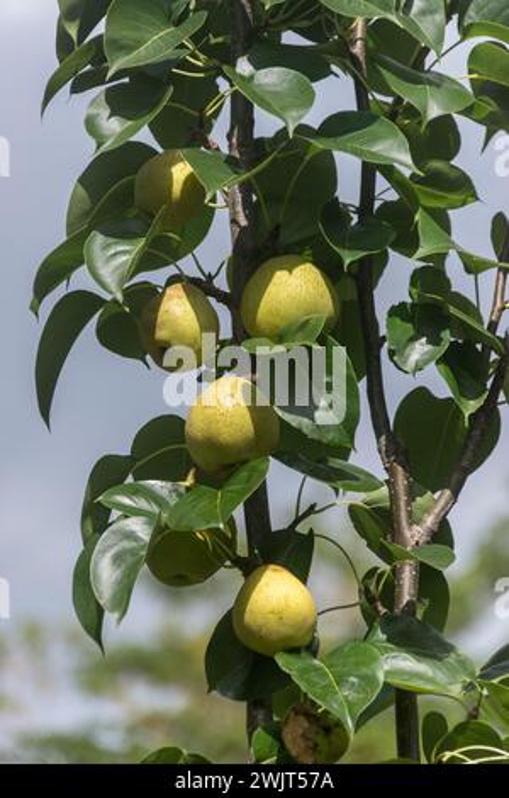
1. How wide is the ripe pear at <231, 425> where the fingers would close on it?
Approx. 7cm.
2. What's the end-to-end length of the green leaf at <61, 342>?
Approx. 10cm.
3. What's the 3D distance the vertical branch at <380, 416> to the ripe pear at <231, 425>?
Approx. 18cm.
